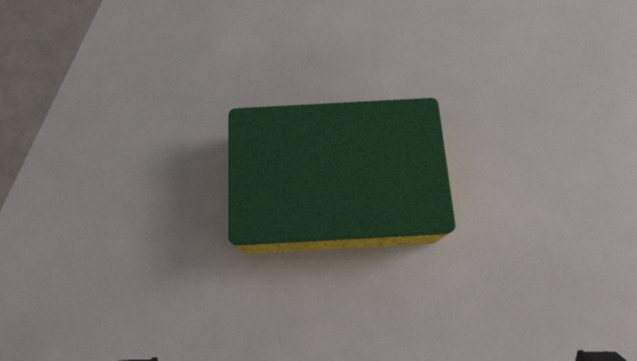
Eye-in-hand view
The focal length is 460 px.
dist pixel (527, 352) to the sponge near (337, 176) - 5.3 in
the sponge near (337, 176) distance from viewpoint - 8.9 in
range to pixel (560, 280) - 9.8 in
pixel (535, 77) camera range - 11.1 in
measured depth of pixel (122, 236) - 10.1 in
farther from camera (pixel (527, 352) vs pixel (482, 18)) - pixel (482, 18)
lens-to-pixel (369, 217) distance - 8.6 in
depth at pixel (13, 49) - 52.2 in
